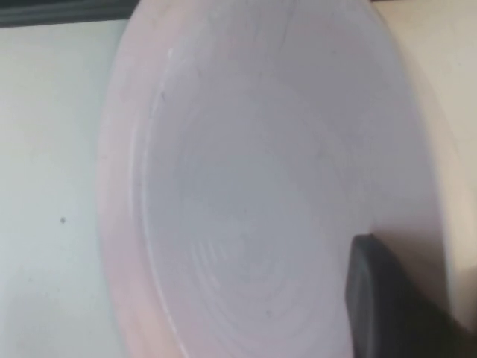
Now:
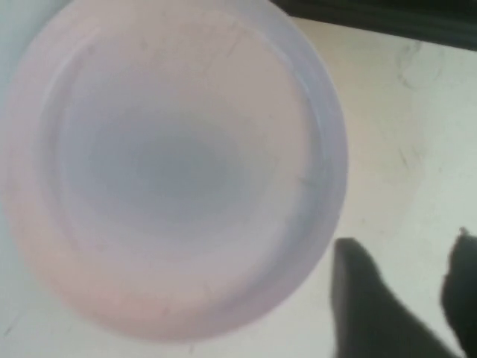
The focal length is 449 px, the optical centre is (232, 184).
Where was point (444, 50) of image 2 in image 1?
out of view
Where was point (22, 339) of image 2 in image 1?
out of view
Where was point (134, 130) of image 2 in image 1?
[199, 198]
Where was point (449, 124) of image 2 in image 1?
out of view
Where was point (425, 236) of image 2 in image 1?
out of view
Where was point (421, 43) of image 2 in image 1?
out of view
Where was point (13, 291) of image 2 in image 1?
out of view
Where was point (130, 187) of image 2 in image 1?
[209, 271]
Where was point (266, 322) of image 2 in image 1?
out of view
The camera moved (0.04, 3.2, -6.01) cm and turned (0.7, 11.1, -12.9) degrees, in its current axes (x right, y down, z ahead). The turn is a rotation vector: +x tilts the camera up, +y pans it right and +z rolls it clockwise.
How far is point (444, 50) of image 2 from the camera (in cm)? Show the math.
Match in image 1: out of view, so can't triangulate
Estimated depth ≈ 22.0 cm
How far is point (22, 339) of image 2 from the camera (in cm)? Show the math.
Match in image 1: out of view, so can't triangulate
Estimated depth ≈ 27.2 cm
